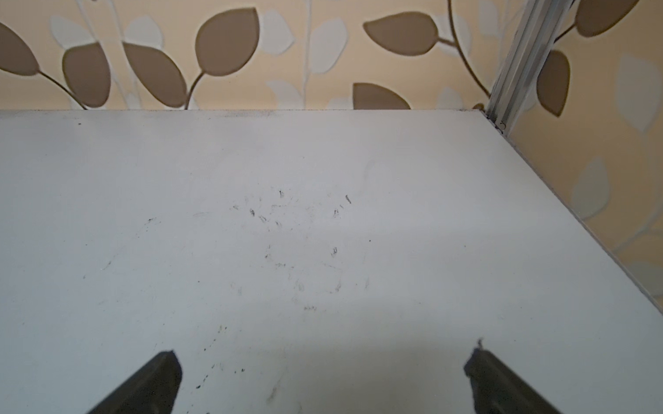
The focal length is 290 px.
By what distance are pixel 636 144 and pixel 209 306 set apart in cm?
43.9

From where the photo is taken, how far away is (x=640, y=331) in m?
0.220

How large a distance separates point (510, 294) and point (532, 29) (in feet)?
1.205

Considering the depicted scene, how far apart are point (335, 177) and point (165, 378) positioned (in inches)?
10.44

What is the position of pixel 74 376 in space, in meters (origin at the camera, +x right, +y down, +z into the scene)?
(-0.163, 0.100, 0.183)

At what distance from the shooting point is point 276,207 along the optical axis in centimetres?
29.9

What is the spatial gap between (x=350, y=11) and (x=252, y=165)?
24.6 cm

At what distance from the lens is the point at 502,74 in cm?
46.5

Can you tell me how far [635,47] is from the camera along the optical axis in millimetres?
314

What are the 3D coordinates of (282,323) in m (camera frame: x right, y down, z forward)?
(-0.036, 0.078, 0.214)

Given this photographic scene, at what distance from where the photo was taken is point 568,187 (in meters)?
0.394

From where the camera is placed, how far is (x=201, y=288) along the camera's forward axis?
23.1 centimetres

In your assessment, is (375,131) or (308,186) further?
(375,131)

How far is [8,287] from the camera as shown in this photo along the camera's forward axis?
224 mm

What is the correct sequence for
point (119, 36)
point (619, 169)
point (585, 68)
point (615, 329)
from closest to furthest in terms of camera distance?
point (615, 329)
point (619, 169)
point (585, 68)
point (119, 36)

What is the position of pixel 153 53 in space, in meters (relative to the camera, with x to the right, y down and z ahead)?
(-0.264, -0.213, 0.423)

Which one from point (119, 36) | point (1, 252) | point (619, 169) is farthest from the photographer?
point (119, 36)

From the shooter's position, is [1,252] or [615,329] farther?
[1,252]

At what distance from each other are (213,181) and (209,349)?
0.179 meters

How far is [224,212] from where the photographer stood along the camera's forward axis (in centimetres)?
29.1

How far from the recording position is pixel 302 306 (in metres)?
0.223

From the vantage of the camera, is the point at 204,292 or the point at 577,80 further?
the point at 577,80

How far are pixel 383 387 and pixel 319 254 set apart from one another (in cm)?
10.6
